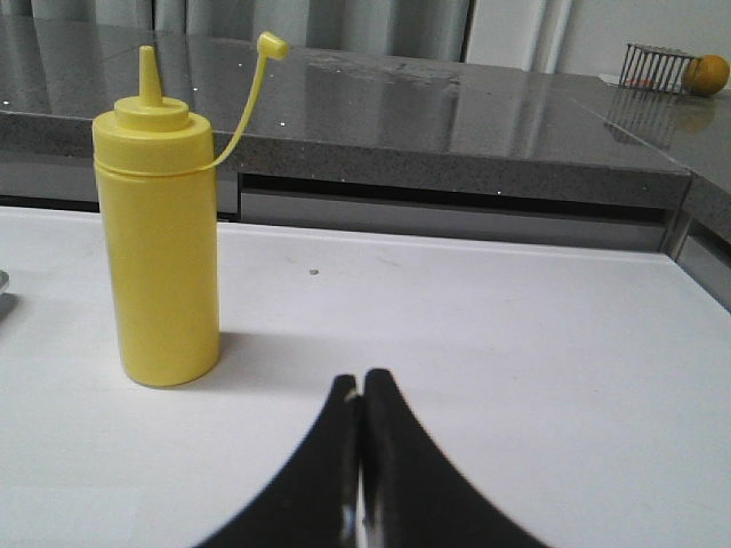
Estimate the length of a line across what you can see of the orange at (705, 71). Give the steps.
True size ≈ 6.8 cm
Opposite edges: (705, 55), (705, 95)
Apparent size = 95 − 55 = 40 px
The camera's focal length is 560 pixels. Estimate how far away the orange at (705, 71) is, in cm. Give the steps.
Depth = focal length × true size / apparent size = 560 × 6.8 / 40 = 95.2 cm
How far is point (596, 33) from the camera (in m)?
1.10
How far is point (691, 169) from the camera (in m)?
0.58
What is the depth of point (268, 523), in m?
0.07
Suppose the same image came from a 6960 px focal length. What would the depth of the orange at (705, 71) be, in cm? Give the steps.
Depth = focal length × true size / apparent size = 6960 × 6.8 / 40 = 1183.2 cm
